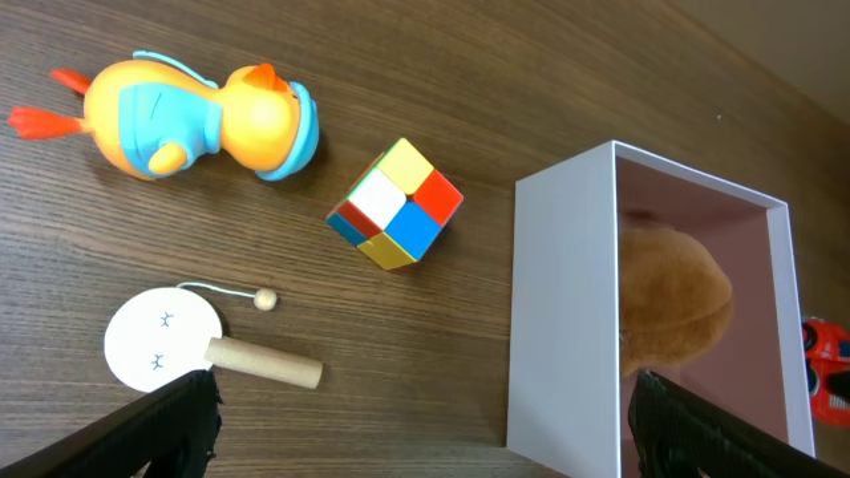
With 20 cm more along my pointing direction, would I still be short of the small orange toy at <161, 118>? Return JSON.
Answer: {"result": false}
In the wrist camera's image, what's the vertical gap between the small orange toy at <161, 118> and the gripper's pointing direction in cm? Return JSON. Use signs: + is down.
Answer: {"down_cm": -3.8}
In the direction the gripper is pointing, how far off is the colourful puzzle cube at <391, 217> in cm? Return JSON.
Answer: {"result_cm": 13.8}
How far left or right of the fingertips is the brown plush at <674, 280> in cm? Return JSON. Use signs: + is left.
Answer: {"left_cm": -15.7}
